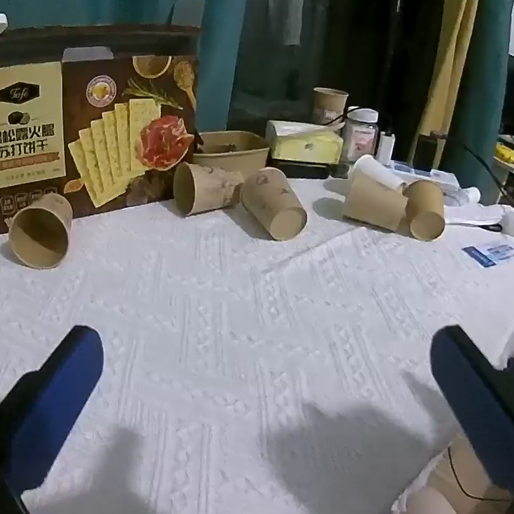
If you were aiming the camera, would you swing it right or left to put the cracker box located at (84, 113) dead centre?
left
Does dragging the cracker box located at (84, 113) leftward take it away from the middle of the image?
yes
